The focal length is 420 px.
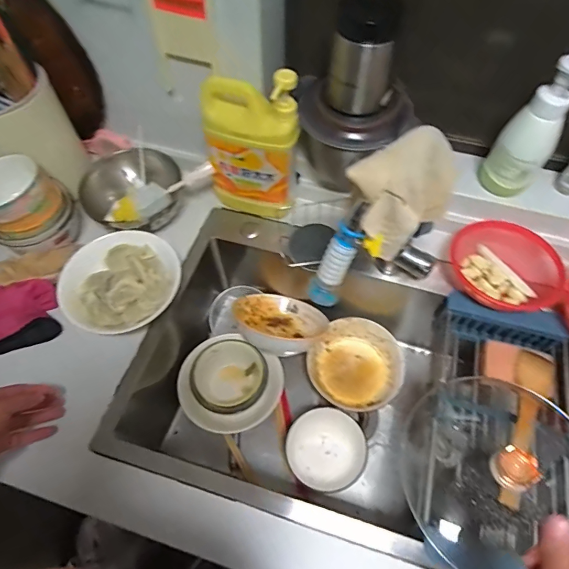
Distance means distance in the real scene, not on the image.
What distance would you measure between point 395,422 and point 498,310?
0.857ft

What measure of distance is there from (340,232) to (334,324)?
37.6 centimetres

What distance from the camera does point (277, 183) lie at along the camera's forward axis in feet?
2.201

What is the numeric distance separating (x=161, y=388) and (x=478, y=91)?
0.891 metres

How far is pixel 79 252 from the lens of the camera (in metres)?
0.645

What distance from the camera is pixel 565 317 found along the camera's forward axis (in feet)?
2.089

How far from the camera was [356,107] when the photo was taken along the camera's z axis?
0.601 metres

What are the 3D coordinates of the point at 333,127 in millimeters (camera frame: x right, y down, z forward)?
(75, -239, 632)

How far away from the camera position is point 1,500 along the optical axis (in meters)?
0.554

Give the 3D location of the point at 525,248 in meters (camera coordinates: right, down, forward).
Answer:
(0.395, -0.059, 0.680)

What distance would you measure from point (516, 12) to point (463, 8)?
11.9 cm

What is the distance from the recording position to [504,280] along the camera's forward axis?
2.201 feet

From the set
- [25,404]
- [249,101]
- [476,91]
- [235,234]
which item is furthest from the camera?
[476,91]

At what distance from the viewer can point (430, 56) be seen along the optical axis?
0.807 metres

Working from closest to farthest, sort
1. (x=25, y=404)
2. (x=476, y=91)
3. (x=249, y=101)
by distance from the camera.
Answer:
(x=25, y=404), (x=249, y=101), (x=476, y=91)

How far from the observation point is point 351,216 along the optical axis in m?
0.432

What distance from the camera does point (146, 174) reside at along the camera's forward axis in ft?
2.467

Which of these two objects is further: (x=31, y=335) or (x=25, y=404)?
(x=31, y=335)

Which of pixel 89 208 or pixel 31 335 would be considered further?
pixel 89 208

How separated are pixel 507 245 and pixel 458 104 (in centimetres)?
40.3

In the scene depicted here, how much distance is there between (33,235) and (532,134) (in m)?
0.744

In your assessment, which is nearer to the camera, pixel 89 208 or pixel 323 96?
pixel 323 96

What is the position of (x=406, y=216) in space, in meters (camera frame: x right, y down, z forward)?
(0.127, -0.071, 0.435)
